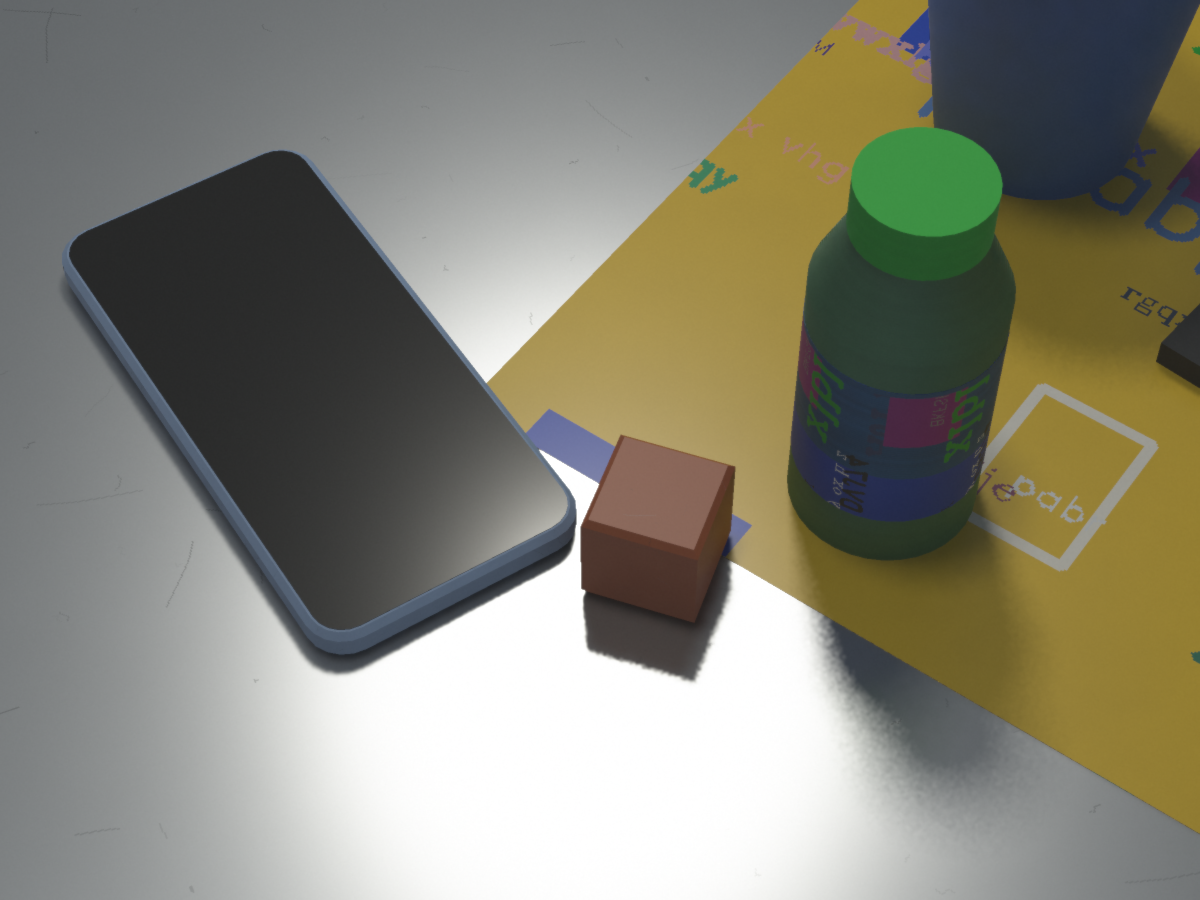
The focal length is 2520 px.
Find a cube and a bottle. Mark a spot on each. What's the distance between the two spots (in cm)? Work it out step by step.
Cube: at (656, 528), depth ≈ 54.0 cm
Bottle: at (902, 349), depth ≈ 51.1 cm
Gap across the image ≈ 6.2 cm
Depth gap = 54.0 - 51.1 = 2.9 cm
Total distance = √(gap across the image² + depth gap²) = √(6.2² + 2.9²) = 6.8 cm
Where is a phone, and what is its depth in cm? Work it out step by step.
Position in the image: (318, 400)
Edges: (196, 473), (432, 314)
Size in pixels = √((432 - 196)² + (473 - 314)²) = 285 px
Physical size ≈ 6.9 cm
Distance = focal length × physical size / size in pixels = 2520 × 6.9 / 285 = 61.0 cm
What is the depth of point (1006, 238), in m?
0.627
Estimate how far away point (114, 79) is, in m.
0.661
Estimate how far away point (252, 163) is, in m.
0.631
